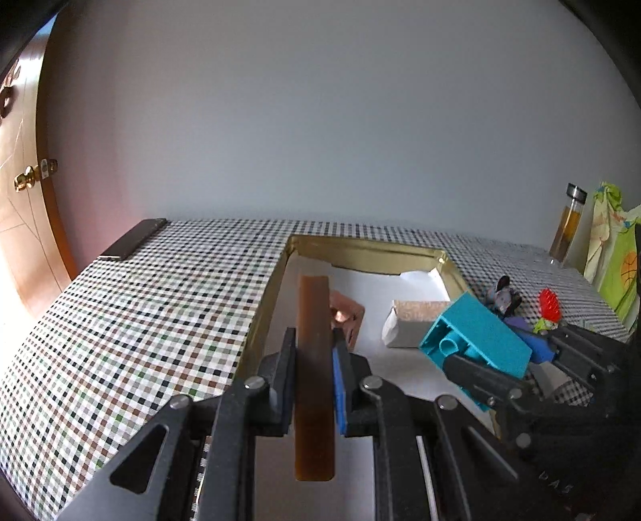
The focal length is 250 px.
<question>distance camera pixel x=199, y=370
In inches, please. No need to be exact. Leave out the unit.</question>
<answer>7</answer>
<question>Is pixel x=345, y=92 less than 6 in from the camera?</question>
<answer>no</answer>
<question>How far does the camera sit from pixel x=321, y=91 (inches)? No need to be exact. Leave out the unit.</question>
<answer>13</answer>
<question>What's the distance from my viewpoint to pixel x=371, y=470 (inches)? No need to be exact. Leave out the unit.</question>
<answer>5</answer>
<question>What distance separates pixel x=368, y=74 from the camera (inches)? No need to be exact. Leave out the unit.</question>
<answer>12</answer>
